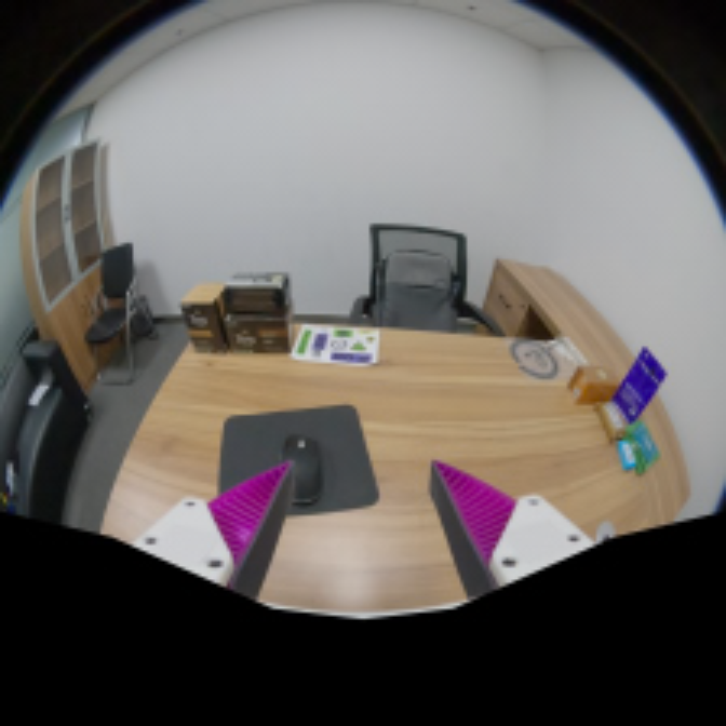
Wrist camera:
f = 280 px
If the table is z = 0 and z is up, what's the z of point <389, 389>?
Its height is 0.0 cm.

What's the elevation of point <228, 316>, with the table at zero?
It's 10.0 cm up.

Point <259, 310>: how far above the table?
It's 11.2 cm up.

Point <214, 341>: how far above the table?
Its height is 4.1 cm.

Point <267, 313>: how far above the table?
It's 10.6 cm up.

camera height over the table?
It's 42.2 cm up.

